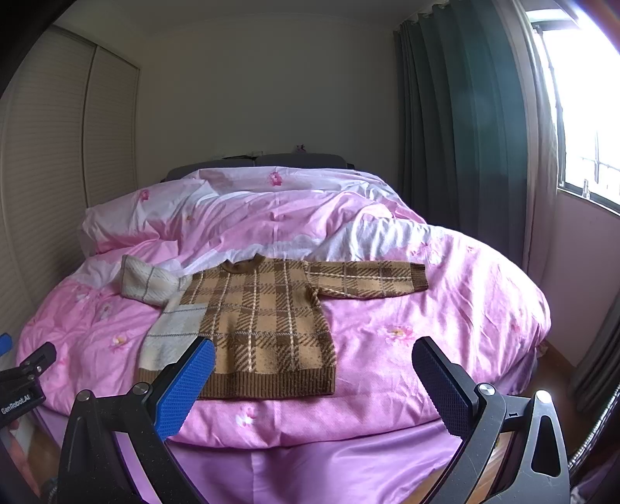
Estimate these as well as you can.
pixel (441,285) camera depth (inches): 22.0
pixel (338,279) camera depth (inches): 24.1
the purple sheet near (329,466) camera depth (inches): 9.8
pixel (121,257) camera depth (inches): 26.4
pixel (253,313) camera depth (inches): 19.6
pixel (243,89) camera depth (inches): 75.0
